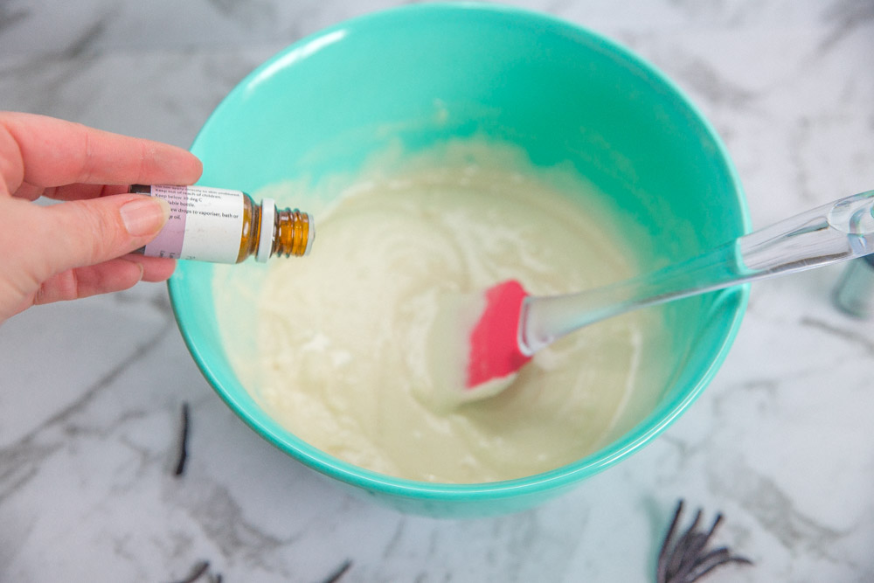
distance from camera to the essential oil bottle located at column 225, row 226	32.6 centimetres
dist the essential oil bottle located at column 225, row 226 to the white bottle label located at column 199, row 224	0.8 centimetres
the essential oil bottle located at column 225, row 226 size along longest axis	5.8 centimetres
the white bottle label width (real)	3.0 centimetres
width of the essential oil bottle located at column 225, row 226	2.1 centimetres
